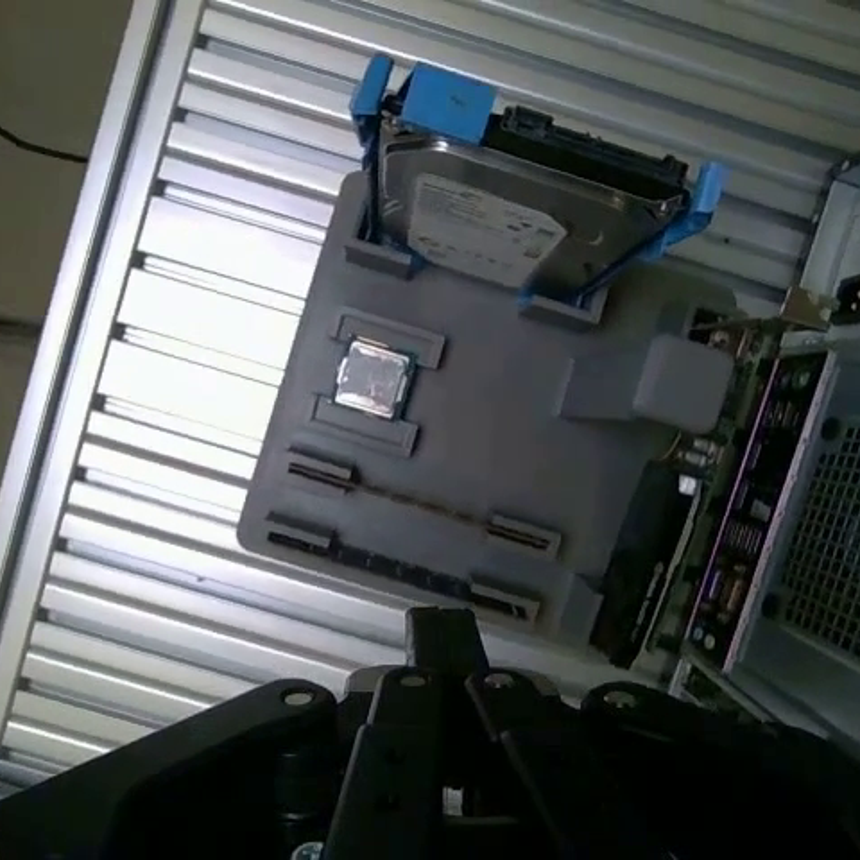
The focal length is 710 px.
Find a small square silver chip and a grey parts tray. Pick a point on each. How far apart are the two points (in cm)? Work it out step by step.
Small square silver chip: at (375, 375), depth ≈ 35.5 cm
Grey parts tray: at (434, 470), depth ≈ 36.7 cm
Offset in the image plane ≈ 5.7 cm
Depth offset = 36.7 − 35.5 = 1.2 cm
Total distance = √(offset in the image plane² + depth offset²) = √(5.7² + 1.2²) = 5.8 cm
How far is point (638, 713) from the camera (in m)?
0.113
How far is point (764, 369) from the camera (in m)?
0.372
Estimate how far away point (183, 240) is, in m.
0.370
